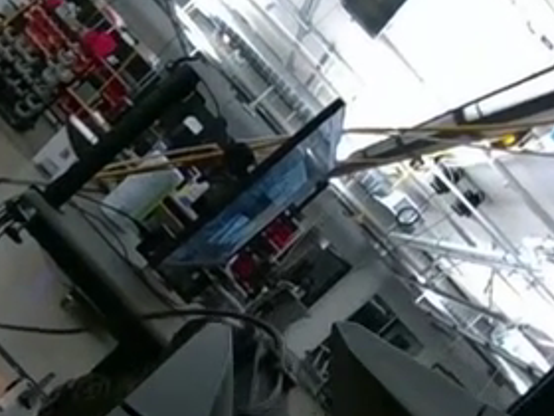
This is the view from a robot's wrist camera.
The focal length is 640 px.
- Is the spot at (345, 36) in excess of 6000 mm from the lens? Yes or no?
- no
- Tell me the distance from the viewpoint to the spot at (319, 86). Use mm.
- About 4962 mm.
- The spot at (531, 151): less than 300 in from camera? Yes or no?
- yes
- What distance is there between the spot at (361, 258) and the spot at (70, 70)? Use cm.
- It comes to 265.2 cm.
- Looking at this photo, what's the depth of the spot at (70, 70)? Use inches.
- Roughly 186.1 in.
